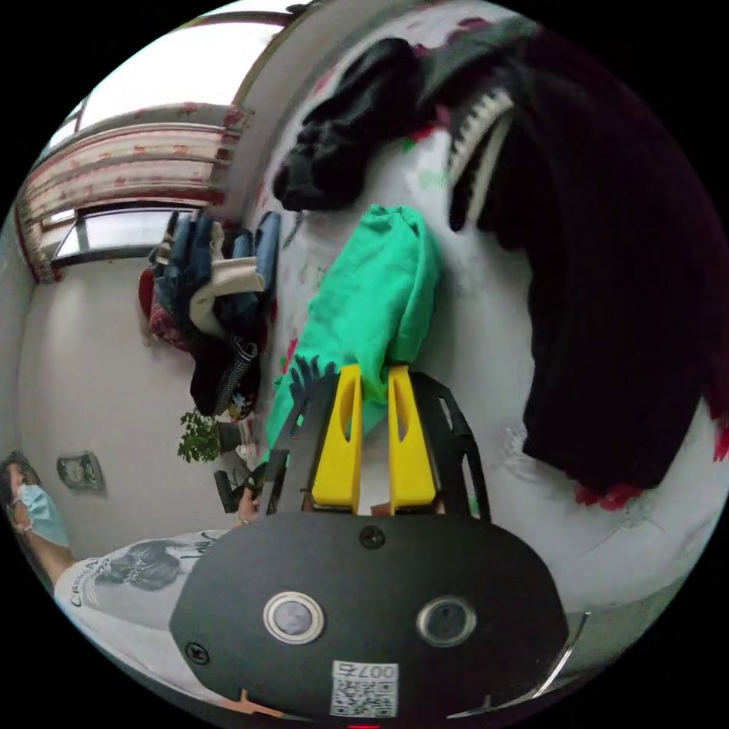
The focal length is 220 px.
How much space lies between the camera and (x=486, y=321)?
0.208 meters

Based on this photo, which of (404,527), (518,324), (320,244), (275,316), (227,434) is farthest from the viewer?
(227,434)

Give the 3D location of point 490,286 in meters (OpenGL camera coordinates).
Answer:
(0.133, 0.083, -0.200)

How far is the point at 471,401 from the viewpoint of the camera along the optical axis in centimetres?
22.4

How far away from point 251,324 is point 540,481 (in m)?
1.013

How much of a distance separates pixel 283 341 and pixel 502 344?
0.621 metres

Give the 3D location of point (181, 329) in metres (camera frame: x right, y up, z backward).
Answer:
(-0.742, 0.147, -0.695)

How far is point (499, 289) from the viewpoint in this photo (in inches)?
7.61

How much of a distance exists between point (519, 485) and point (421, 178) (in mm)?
423

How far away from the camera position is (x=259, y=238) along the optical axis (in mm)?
720

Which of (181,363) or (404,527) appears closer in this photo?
(404,527)

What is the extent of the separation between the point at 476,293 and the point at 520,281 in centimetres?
5.0

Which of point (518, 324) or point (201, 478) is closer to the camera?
point (518, 324)

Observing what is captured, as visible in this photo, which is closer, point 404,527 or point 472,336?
point 404,527

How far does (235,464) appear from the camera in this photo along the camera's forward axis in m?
1.721

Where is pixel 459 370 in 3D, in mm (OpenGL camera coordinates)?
(108, -6, -235)

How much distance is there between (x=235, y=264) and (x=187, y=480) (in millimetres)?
2087

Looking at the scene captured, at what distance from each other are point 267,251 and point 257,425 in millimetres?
860

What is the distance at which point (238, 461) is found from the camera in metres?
1.730

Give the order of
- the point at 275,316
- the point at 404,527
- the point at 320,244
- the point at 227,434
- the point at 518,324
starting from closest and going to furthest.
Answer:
the point at 404,527 → the point at 518,324 → the point at 320,244 → the point at 275,316 → the point at 227,434

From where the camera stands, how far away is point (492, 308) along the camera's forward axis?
0.660 feet

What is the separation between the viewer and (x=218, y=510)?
5.136ft

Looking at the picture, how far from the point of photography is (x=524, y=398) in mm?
181
